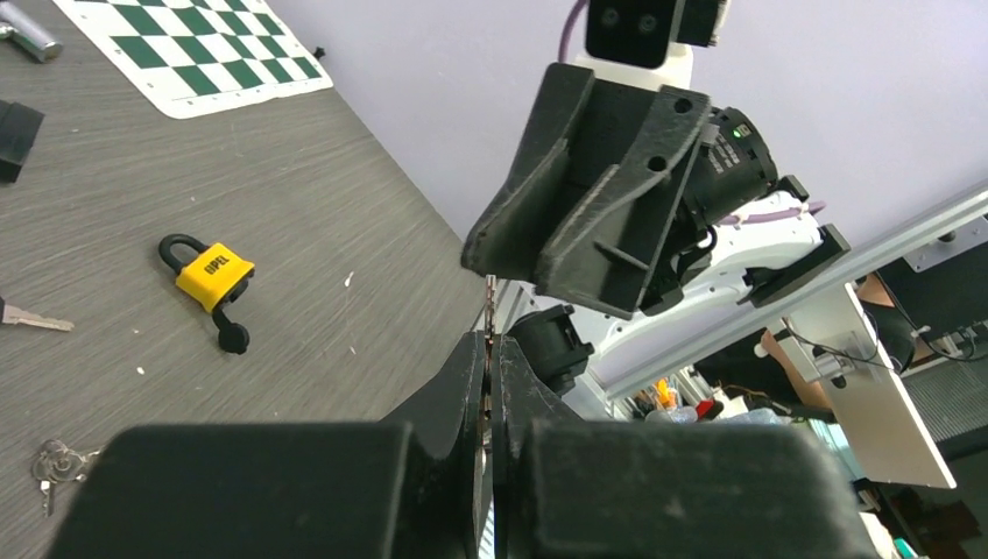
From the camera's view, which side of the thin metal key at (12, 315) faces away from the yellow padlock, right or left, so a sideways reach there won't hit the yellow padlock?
Left.
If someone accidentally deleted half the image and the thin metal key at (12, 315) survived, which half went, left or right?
Right.
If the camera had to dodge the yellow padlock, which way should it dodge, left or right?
Right.
